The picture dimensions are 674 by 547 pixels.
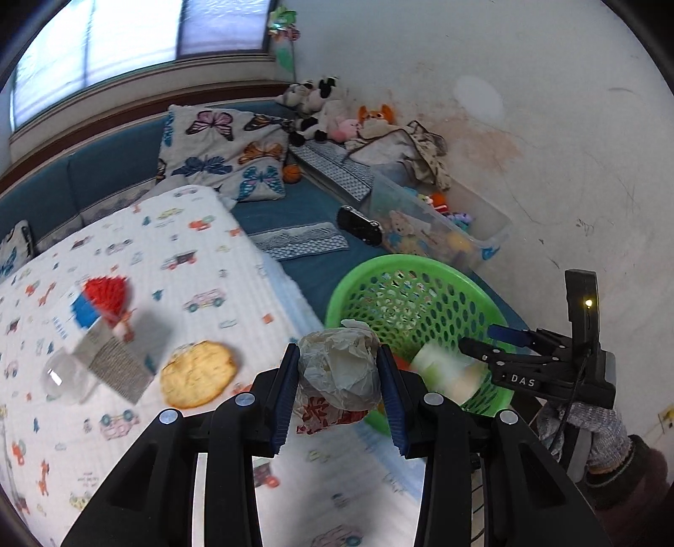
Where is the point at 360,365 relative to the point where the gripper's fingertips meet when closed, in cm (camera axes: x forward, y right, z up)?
(-2.5, 1.0, 0.2)

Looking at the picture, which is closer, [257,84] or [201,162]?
[201,162]

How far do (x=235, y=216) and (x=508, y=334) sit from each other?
3.018 feet

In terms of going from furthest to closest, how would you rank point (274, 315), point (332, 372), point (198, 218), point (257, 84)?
1. point (257, 84)
2. point (198, 218)
3. point (274, 315)
4. point (332, 372)

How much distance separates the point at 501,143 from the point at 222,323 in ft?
2.950

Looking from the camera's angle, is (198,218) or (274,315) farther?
(198,218)

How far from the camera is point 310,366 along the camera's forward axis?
0.342ft

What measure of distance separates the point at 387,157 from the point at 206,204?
696 millimetres

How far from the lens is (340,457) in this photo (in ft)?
0.623

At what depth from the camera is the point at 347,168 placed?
36.96 inches

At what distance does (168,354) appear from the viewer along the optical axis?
0.222 m

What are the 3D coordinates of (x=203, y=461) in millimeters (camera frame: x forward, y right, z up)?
(139, -97, -128)

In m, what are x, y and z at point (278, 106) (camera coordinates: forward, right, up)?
(1.042, -0.286, 0.898)

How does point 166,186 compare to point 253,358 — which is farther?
point 166,186

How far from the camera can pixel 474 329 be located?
367 mm

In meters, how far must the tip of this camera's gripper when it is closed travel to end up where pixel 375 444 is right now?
0.134

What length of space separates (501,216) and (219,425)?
0.924 m

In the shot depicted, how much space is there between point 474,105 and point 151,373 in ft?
3.409

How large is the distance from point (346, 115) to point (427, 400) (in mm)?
1242

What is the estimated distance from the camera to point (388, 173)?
787mm

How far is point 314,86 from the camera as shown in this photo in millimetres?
1031

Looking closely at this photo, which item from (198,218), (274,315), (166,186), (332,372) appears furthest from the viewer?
(166,186)

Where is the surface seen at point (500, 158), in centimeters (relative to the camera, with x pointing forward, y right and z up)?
(64.2, 53.4, 41.6)

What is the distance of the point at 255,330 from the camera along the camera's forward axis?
0.262 m

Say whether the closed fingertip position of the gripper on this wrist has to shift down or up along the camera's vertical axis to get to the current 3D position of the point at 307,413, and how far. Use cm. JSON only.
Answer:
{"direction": "down", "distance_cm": 2.7}

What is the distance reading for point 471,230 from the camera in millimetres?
821

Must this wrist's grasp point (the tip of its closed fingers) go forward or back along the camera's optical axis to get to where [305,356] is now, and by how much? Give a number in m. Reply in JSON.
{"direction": "back", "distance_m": 0.023}
